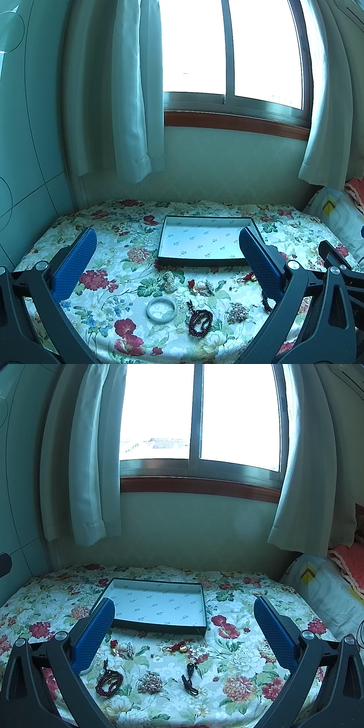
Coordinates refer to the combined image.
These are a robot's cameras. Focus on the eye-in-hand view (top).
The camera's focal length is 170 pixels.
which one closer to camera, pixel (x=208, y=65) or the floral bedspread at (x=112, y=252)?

Looks like the floral bedspread at (x=112, y=252).

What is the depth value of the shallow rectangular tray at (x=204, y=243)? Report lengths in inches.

Roughly 21.0 inches from the viewpoint.

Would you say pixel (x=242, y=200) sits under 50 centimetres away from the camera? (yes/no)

no

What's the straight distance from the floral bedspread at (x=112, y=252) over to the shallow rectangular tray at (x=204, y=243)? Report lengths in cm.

Close to 29.4 centimetres.

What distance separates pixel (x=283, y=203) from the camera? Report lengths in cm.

89.4 centimetres, roughly.

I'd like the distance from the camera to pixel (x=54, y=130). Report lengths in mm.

618 millimetres.

